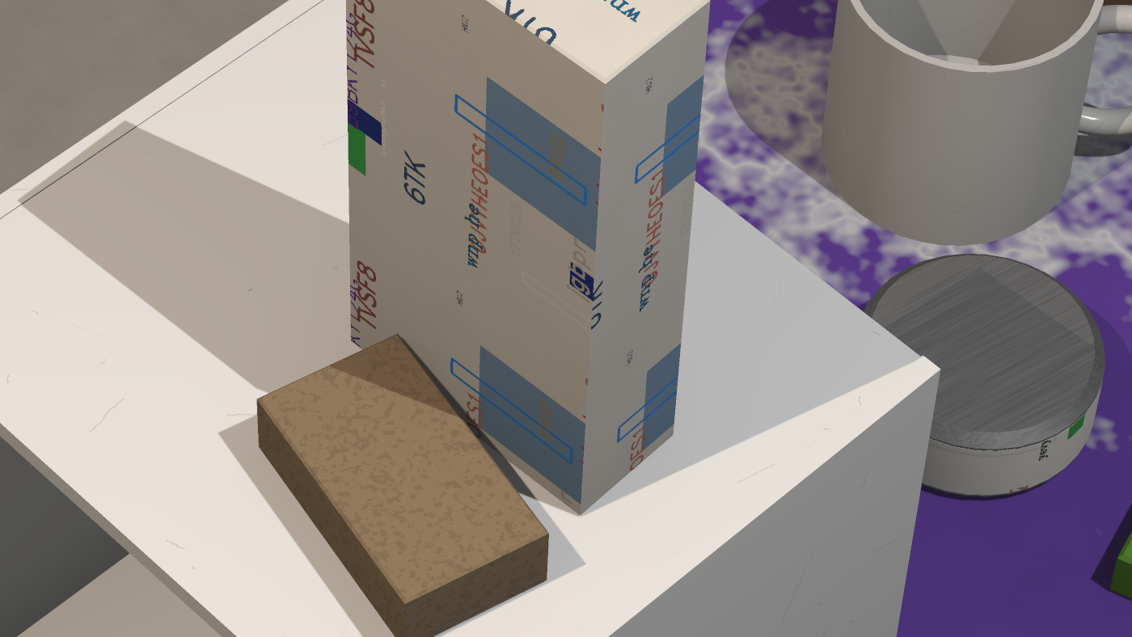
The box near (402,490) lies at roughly 3.7 ft from the camera.
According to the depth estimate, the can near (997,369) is 4.6 ft from the camera.
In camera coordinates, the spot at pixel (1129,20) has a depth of 4.8 ft.
